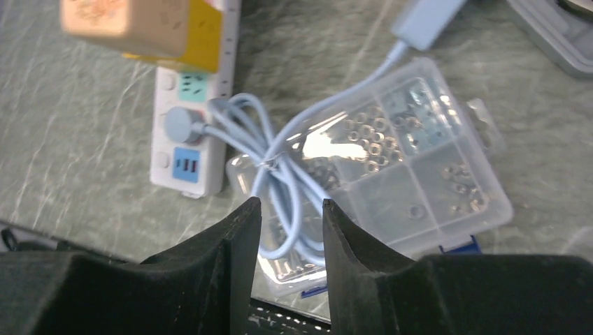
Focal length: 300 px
How far forward must the end effector still travel before its fingertips draw level with the white power strip, in metres? Just the number.
0.123

Do you know how far the fingertips are from the beige cube socket, in metres? Just the number.
0.149

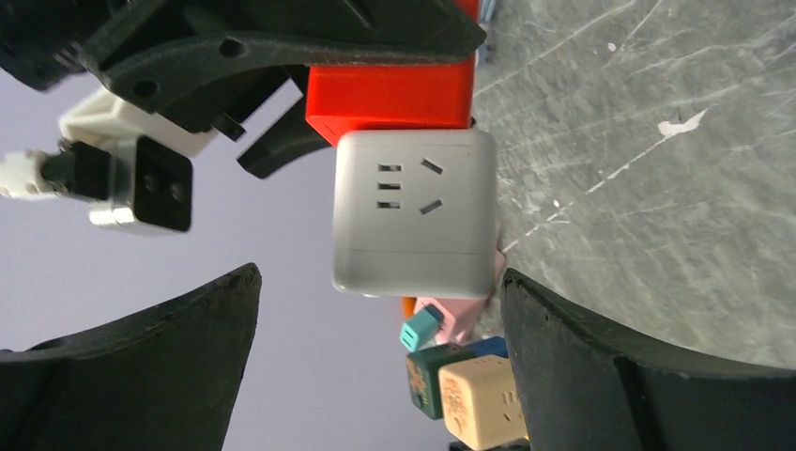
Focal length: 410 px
How far forward must the end effector still travel before its fingertips draw level with the dark green plug, in metres? Just the number.
0.070

